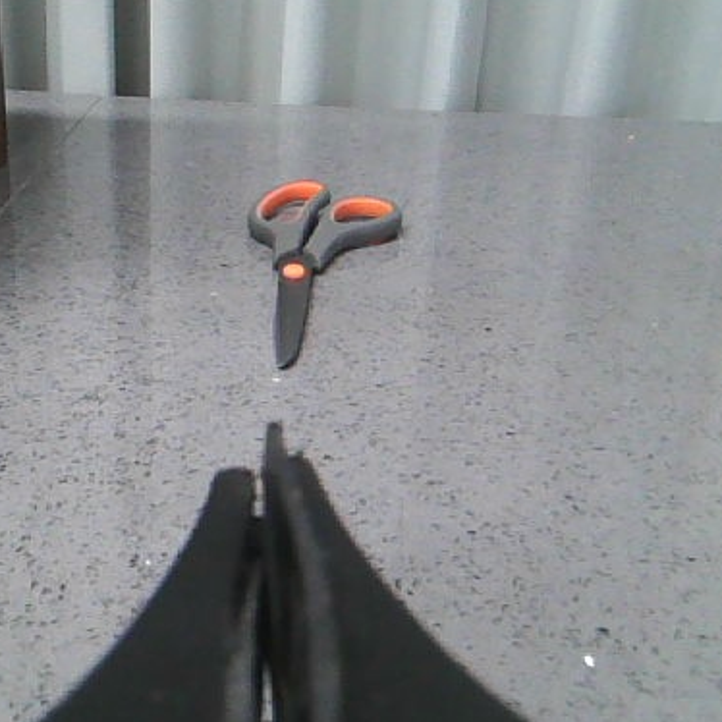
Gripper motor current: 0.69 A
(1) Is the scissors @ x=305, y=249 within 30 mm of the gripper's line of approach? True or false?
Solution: False
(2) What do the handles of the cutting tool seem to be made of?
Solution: They seem to be made of plastic.
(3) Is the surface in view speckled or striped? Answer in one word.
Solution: Speckled
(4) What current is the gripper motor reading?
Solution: The gripper motor current reads 0.69 A.
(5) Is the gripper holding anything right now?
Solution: No, the gripper isn't holding anything.
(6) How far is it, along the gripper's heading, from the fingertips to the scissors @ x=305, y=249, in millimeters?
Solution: 332 mm
